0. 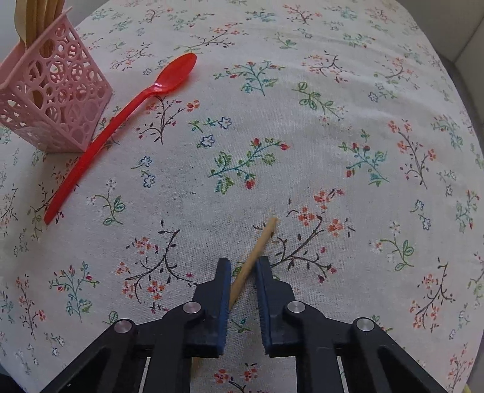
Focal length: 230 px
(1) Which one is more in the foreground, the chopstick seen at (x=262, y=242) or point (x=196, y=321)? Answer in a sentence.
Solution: I'd say point (x=196, y=321).
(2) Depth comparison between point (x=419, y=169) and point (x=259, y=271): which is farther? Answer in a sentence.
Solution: I'd go with point (x=419, y=169).
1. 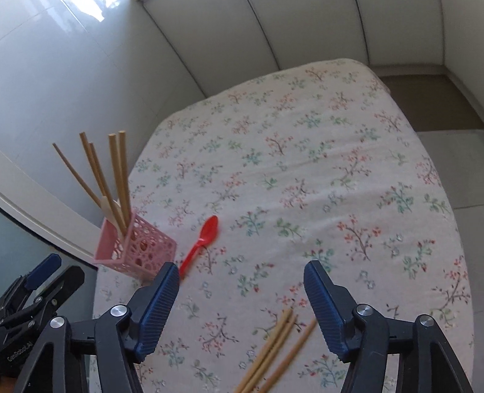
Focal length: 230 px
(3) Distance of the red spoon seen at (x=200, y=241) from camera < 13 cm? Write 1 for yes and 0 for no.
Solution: 0
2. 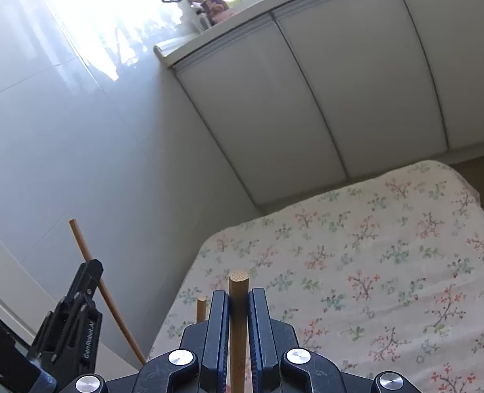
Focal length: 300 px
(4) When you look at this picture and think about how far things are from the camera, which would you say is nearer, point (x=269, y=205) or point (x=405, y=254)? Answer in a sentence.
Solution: Point (x=405, y=254) is the nearer one.
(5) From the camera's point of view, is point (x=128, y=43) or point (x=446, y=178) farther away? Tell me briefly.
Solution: point (x=128, y=43)
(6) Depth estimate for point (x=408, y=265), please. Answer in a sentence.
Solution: It's roughly 38.9 cm from the lens.
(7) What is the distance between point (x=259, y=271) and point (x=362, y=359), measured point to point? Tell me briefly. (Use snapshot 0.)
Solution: Just about 5.6 cm.
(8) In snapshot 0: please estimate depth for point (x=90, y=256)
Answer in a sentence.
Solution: I'd say 12.9 cm.
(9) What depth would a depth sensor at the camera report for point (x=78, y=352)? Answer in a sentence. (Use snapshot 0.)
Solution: The depth is 10.9 cm.
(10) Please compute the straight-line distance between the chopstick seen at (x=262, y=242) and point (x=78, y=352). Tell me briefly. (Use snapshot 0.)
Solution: Around 16.6 cm.
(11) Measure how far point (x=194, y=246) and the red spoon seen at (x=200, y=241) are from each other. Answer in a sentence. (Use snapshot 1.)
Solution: I get 1.1 cm.
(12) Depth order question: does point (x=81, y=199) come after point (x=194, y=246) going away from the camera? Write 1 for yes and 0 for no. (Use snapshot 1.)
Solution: 1
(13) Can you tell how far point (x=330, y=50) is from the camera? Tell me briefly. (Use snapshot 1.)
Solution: Depth: 74.9 cm.
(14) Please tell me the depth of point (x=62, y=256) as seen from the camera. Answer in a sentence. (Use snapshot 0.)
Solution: It's 12.9 cm away.
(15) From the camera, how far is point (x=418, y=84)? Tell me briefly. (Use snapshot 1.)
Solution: 70.3 cm, roughly.
